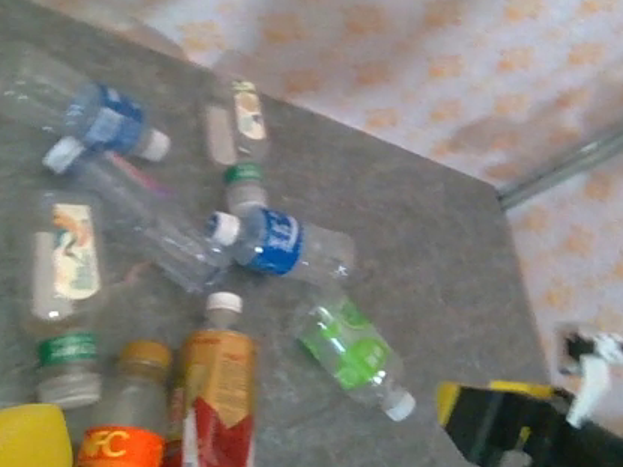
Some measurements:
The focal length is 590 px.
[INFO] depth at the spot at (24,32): 57.8 cm.
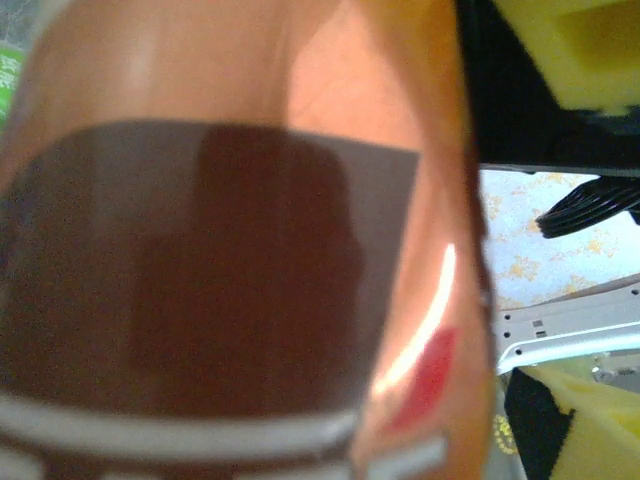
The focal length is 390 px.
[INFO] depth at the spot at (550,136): 8.0 cm.
